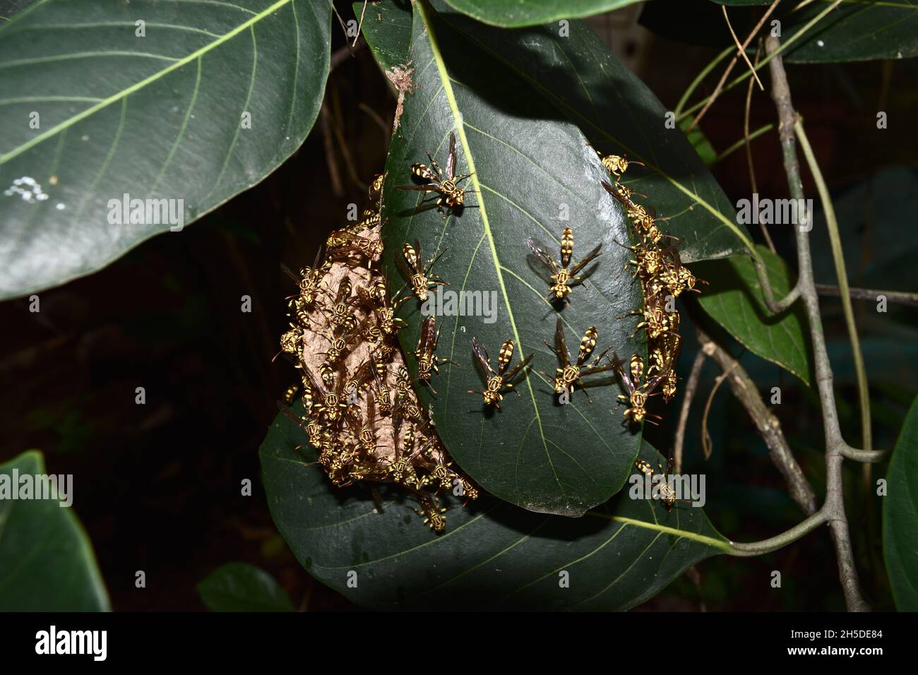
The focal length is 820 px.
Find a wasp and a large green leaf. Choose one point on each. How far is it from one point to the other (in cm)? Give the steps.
Wasp: at (440, 181), depth: about 16.9 cm
Large green leaf: at (473, 544), depth: about 20.7 cm
Gap in the image plane: about 8.5 cm
Depth gap = 20.7 - 16.9 = 3.8 cm
Total distance = sqrt(gap in the image plane^2 + depth gap^2) = sqrt(8.5^2 + 3.8^2) = 9.3 cm
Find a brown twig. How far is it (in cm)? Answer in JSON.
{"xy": [820, 344], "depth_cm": 22.0}
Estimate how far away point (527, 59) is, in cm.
17.7
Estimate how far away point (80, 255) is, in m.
0.142
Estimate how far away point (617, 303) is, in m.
0.171
